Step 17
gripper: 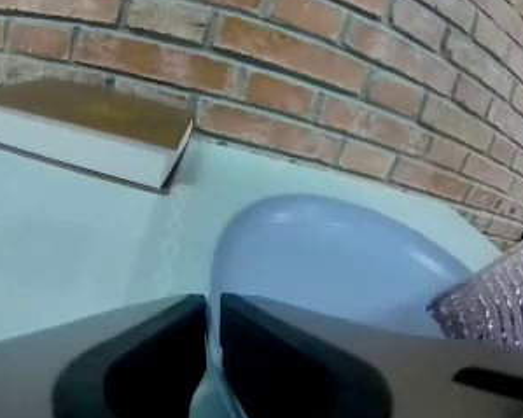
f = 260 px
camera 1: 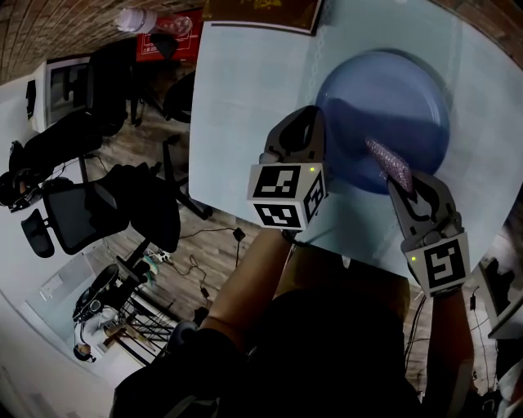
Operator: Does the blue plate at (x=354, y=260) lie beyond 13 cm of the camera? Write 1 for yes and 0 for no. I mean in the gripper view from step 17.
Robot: 1
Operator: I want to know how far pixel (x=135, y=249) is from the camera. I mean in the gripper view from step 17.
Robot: Around 16.2 cm.
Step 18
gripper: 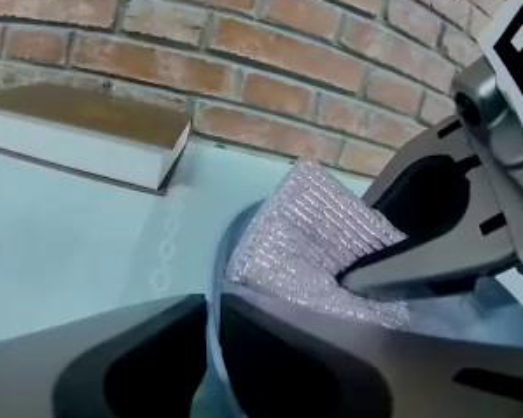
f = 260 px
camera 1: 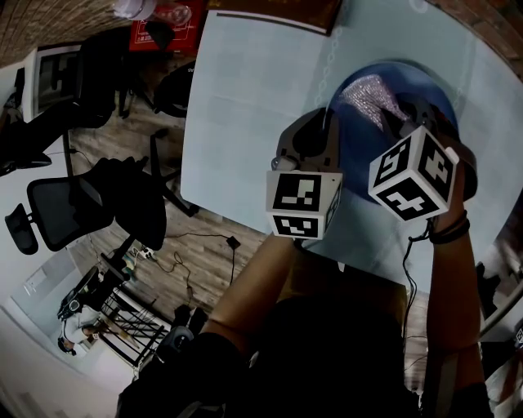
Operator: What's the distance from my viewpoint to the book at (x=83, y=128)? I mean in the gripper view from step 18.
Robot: Around 17.9 cm.
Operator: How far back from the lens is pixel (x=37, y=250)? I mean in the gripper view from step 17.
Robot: Around 12.5 cm.
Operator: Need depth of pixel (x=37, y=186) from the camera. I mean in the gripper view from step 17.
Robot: Around 16.3 cm.
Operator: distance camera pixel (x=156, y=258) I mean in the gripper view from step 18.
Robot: Around 15.9 cm.
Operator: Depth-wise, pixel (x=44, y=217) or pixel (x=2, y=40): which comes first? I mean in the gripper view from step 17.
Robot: Pixel (x=44, y=217).
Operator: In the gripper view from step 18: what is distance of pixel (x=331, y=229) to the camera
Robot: Around 15.7 cm.
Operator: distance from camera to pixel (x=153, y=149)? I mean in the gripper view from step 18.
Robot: Around 19.5 cm.
